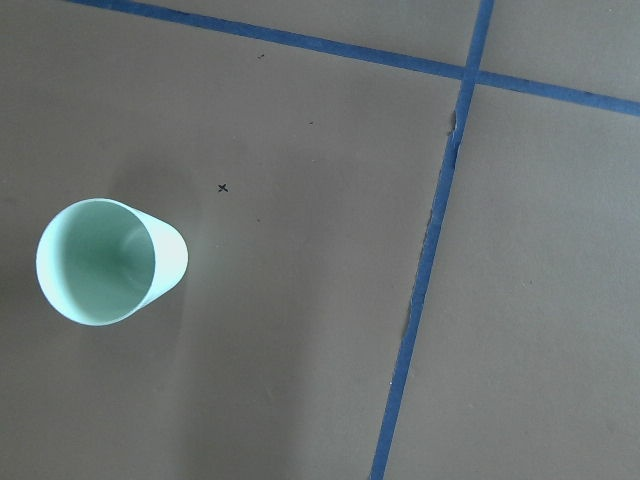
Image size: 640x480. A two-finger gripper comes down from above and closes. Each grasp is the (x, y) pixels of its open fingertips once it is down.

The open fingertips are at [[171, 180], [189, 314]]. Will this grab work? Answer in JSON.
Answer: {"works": false, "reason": "slips"}

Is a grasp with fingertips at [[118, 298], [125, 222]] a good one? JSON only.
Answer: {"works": false, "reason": "too_narrow"}

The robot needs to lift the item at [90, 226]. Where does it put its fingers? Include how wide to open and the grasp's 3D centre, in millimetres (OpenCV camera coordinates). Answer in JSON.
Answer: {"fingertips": [[112, 192], [124, 327]], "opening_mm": 90, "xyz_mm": [-135, 14, 307]}

